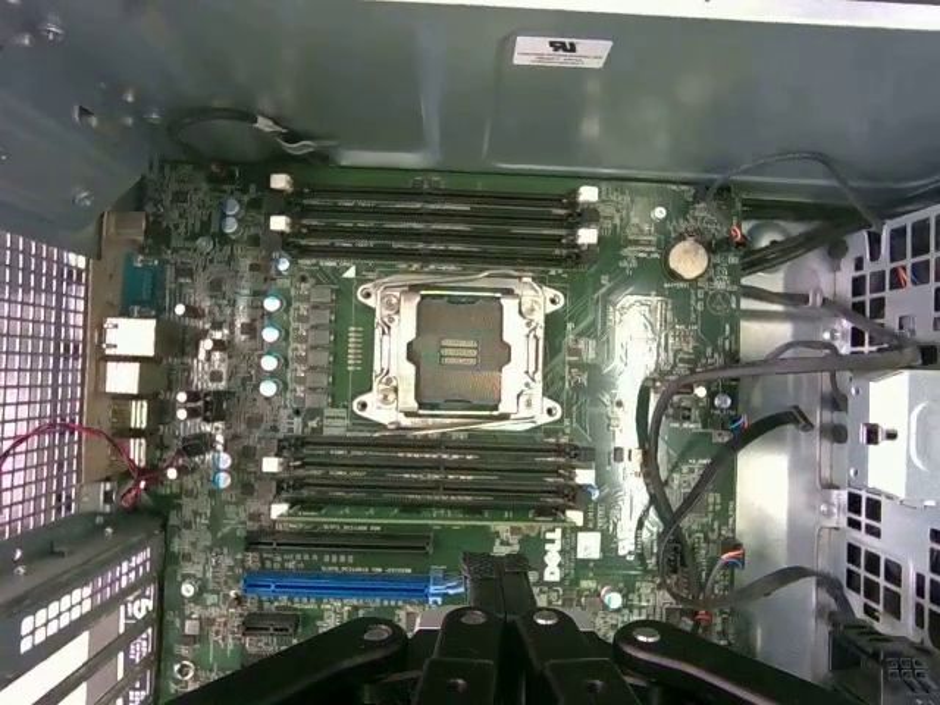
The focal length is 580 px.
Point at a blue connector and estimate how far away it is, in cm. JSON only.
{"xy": [262, 583], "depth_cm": 28.2}
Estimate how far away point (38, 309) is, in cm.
22.5
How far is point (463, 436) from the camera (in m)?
0.29
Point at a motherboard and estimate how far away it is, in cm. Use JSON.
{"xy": [406, 360], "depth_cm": 28.7}
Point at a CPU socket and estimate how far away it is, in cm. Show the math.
Pixel: (458, 359)
Edges: (375, 349), (544, 353)
Apparent span = sqrt((544 - 375)**2 + (353 - 349)**2) = 169 px
Physical span ~ 8.5 cm
Distance = focal length * physical span / apparent span = 580 * 8.5 / 169 = 29.2 cm
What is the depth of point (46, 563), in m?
0.22
